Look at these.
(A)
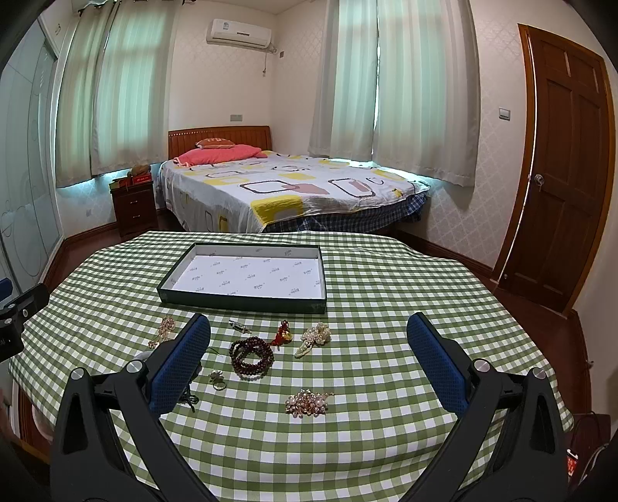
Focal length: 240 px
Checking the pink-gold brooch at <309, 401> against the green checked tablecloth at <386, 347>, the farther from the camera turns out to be the green checked tablecloth.
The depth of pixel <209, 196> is 1049 millimeters.
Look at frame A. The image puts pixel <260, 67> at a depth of 2432 millimeters.
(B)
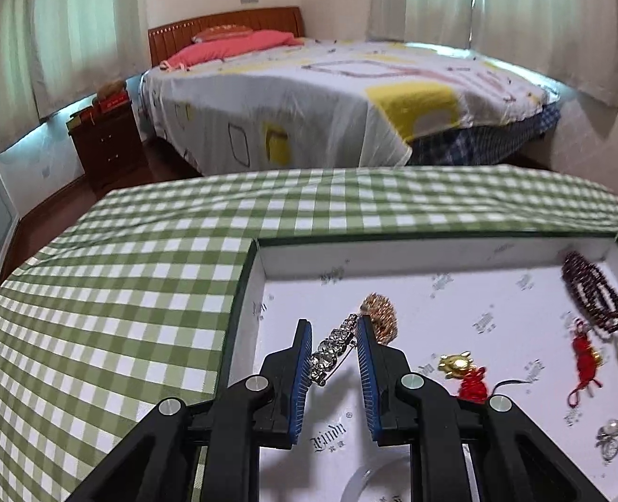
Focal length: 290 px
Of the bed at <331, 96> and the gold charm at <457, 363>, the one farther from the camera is the bed.
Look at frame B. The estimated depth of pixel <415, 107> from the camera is 375 millimeters.
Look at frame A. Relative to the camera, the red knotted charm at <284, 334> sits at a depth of 354 millimeters.
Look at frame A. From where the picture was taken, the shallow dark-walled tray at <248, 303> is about 403 millimeters away.
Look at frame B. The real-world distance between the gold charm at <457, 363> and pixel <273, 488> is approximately 117 millimeters.
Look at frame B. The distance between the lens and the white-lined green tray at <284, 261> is 191 millimeters.
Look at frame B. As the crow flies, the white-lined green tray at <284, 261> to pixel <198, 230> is 106 millimeters.
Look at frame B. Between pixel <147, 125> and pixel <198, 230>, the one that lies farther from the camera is pixel <147, 125>.
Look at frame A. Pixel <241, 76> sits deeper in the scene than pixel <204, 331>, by 2247 millimeters.
